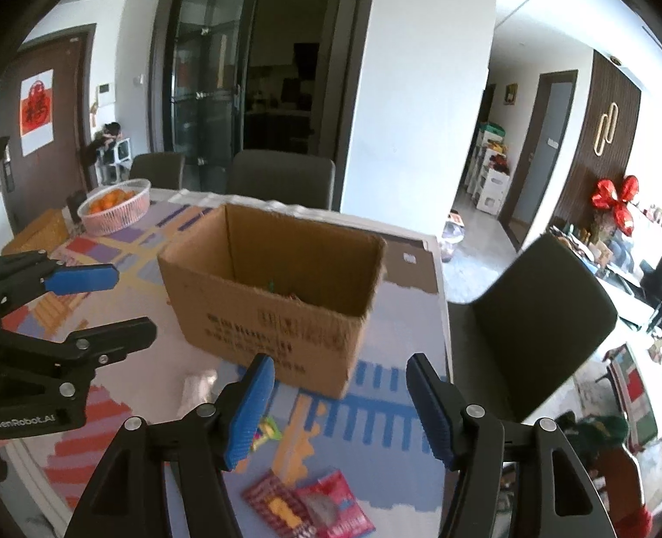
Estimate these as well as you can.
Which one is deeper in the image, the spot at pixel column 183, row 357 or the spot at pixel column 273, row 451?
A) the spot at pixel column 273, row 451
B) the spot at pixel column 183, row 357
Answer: B
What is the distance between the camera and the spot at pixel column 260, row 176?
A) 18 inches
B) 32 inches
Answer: B
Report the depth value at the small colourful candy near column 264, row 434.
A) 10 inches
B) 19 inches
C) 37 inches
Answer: A
